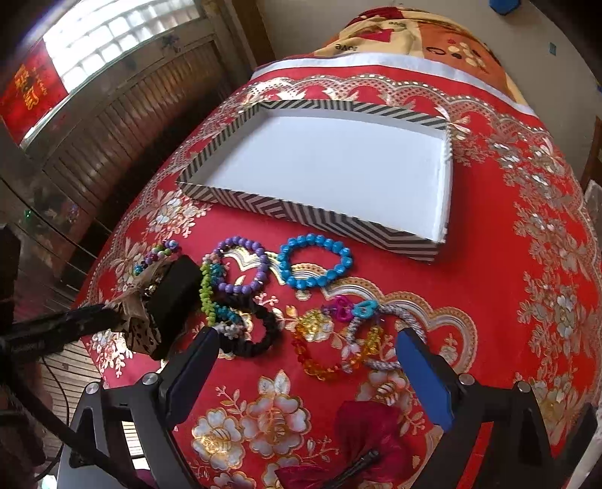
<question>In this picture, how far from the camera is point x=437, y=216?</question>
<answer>about 20.5 cm</answer>
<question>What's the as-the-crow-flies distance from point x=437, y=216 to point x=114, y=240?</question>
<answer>about 50.4 cm</answer>
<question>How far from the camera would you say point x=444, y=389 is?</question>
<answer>about 6.2 cm</answer>
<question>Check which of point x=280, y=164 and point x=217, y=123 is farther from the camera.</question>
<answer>point x=217, y=123</answer>
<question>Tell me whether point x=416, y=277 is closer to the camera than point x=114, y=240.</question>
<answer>yes</answer>
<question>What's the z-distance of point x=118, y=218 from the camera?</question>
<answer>about 43.4 cm</answer>
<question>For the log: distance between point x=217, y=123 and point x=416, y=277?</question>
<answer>about 49.9 cm</answer>
